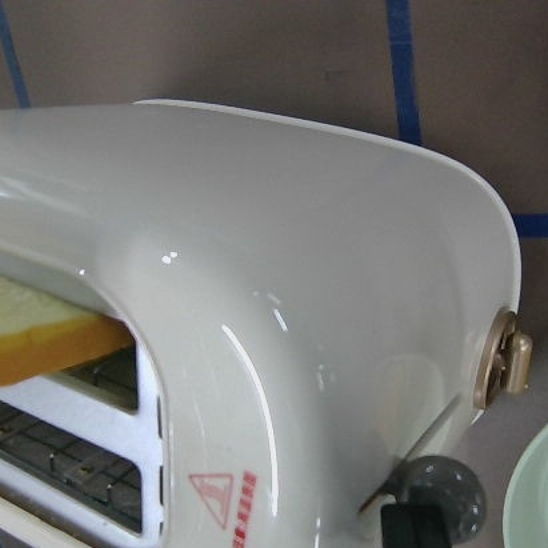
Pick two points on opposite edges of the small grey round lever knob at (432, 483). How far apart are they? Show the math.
Physical span: about 2.4 cm
Edges: (406, 462), (482, 523)
Apparent span = sqrt((482 - 406)^2 + (523 - 462)^2) = 97 px
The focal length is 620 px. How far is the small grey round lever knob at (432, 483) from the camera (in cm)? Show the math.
Depth = focal length * physical span / apparent span = 620 * 2.4 / 97 = 15.3 cm
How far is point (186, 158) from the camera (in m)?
0.181
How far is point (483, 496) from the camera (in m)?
0.153
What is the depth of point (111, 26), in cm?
31.7
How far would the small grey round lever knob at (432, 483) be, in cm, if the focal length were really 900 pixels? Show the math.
Depth = focal length * physical span / apparent span = 900 * 2.4 / 97 = 22.3 cm
